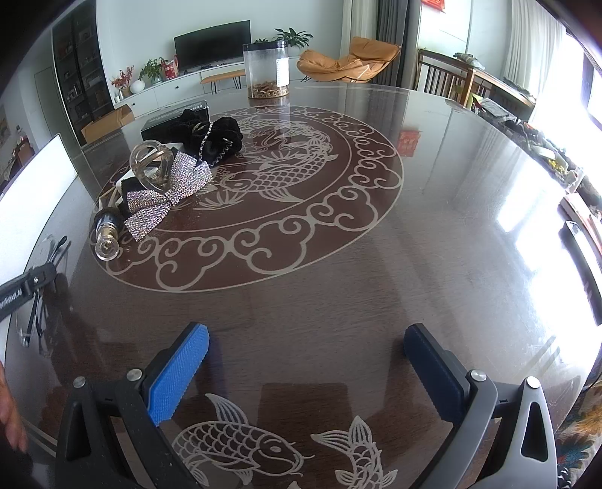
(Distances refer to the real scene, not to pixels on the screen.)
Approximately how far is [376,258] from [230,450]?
138mm

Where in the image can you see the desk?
(433, 233)

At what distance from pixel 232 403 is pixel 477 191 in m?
0.28

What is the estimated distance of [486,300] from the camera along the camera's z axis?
0.401ft

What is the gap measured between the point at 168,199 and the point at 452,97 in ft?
7.51

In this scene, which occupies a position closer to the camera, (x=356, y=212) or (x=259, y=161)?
(x=356, y=212)

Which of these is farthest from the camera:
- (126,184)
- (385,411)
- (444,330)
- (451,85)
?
(451,85)

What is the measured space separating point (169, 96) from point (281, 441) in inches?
121.45

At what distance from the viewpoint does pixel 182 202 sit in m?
0.18

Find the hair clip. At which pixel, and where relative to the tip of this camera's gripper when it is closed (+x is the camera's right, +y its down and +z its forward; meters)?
(166,196), offset (-0.111, -0.086, 0.027)

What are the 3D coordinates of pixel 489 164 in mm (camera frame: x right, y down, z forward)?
(273, -139, 241)

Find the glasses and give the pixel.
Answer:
(41, 301)

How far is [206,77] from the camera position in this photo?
69.94 inches

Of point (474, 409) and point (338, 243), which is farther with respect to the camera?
point (338, 243)

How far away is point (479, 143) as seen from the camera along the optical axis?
29.0cm

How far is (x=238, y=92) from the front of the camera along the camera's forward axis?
40.9 cm

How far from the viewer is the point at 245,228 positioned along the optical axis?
0.519 feet

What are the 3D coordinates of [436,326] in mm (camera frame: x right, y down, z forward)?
(76, 39, 115)

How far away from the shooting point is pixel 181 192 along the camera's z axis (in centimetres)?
16.9

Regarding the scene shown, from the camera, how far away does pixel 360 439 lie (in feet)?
0.27
